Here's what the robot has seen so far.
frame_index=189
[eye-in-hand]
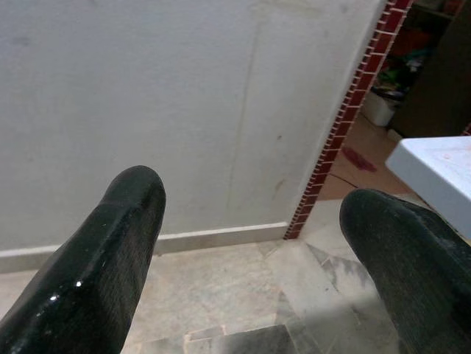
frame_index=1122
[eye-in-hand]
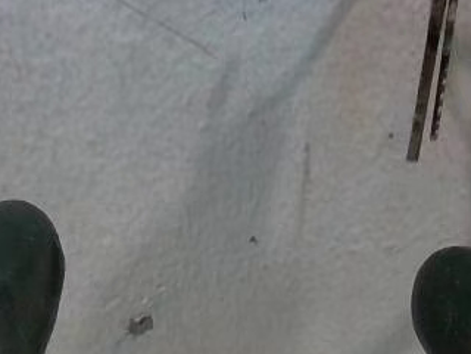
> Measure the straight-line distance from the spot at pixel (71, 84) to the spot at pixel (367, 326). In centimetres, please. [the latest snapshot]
13.3
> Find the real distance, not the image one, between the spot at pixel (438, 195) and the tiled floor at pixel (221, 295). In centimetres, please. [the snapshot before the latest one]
76.3
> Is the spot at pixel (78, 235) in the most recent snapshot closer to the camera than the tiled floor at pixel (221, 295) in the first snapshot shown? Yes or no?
Yes
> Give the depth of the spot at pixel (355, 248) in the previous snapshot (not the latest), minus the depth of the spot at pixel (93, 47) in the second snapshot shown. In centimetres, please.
-4.7
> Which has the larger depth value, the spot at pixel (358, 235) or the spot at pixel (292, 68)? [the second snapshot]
spot at pixel (358, 235)
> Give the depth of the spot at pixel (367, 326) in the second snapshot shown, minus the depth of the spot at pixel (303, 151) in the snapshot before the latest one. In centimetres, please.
-75.3
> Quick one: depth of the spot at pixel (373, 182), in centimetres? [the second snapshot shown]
18.8
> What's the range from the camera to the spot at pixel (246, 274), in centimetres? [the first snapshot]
105.5
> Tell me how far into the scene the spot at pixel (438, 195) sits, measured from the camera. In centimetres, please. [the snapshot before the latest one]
38.8
